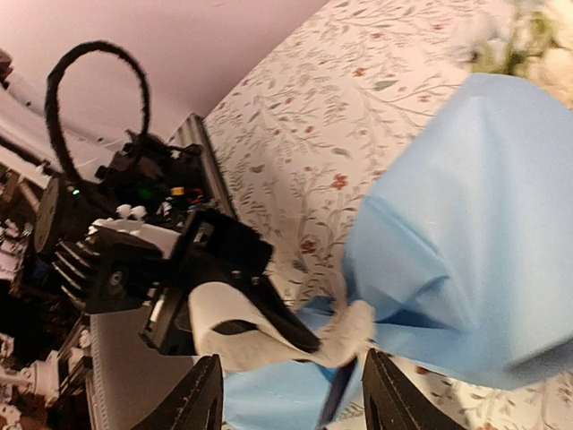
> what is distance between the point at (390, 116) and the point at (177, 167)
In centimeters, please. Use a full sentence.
The real-world distance between the point at (390, 116) and the point at (177, 167) is approximately 31.3cm.
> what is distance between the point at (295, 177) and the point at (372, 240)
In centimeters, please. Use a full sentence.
The real-world distance between the point at (295, 177) and the point at (372, 240) is approximately 17.7cm.
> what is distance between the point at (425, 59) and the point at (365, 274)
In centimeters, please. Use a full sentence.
The real-world distance between the point at (425, 59) and the point at (365, 274) is approximately 27.5cm.
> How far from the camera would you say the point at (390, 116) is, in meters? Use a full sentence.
The range from the camera to the point at (390, 116) is 0.312m.
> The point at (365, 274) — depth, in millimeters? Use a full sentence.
The camera sees the point at (365, 274) at a depth of 198mm.
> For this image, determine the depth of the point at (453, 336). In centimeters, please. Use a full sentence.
Along the camera's viewing axis, the point at (453, 336) is 14.5cm out.
